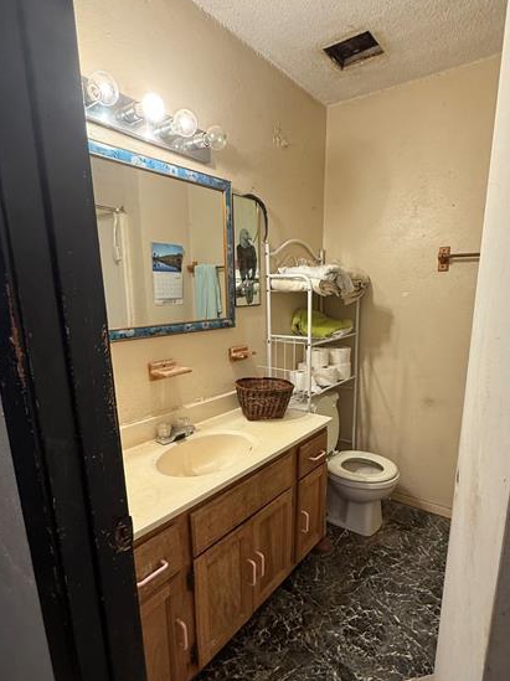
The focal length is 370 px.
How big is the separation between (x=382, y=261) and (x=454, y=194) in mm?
489

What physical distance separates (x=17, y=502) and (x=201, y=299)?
125cm

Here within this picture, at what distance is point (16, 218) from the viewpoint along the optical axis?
50cm

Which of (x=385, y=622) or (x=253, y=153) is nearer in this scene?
(x=385, y=622)

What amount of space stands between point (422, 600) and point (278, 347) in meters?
1.47

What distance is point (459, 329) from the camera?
2074 millimetres

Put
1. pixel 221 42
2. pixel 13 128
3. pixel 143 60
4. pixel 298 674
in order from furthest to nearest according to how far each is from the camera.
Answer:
pixel 221 42 → pixel 143 60 → pixel 298 674 → pixel 13 128

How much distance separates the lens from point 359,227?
7.82ft

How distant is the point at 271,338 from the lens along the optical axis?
212 cm

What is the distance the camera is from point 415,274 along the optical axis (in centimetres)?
222

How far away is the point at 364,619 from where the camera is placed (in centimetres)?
144

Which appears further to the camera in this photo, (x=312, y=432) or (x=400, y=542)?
(x=400, y=542)

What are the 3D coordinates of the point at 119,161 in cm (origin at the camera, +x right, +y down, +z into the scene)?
(-48, -62, 146)

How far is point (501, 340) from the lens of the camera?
0.50m

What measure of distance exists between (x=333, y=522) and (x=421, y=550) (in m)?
0.50

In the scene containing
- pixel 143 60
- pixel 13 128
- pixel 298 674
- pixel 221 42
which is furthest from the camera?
pixel 221 42

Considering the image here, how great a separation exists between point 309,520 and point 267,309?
1.13 metres

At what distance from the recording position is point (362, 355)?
8.00 feet

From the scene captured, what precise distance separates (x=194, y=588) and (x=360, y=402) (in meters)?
1.67

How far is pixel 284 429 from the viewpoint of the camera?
5.43 ft

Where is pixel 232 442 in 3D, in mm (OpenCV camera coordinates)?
(-95, 465, 1634)

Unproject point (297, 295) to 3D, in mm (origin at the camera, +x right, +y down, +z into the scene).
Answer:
(271, -255, 2360)

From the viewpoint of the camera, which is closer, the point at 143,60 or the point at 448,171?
the point at 143,60
